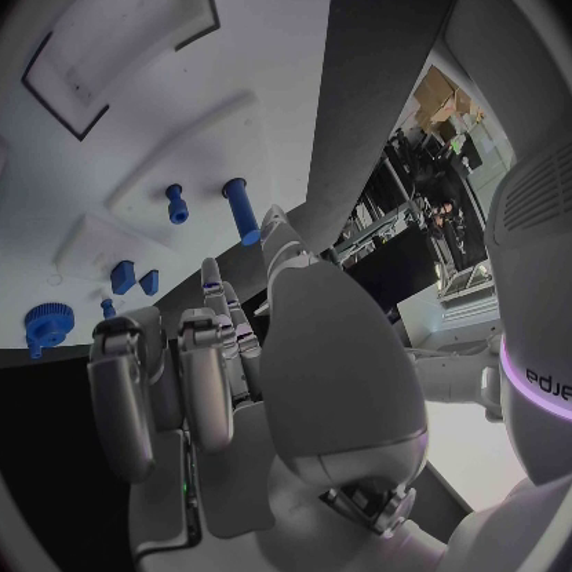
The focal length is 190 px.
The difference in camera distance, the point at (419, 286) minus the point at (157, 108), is 100.5 cm.
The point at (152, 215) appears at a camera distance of 11.6 cm.
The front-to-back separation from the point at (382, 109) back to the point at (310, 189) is 8.7 cm.
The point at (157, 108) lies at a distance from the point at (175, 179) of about 4.5 cm.
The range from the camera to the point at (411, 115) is 141.0 cm.
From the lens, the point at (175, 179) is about 10.5 cm away.
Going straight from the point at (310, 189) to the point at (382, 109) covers 12.4 cm.
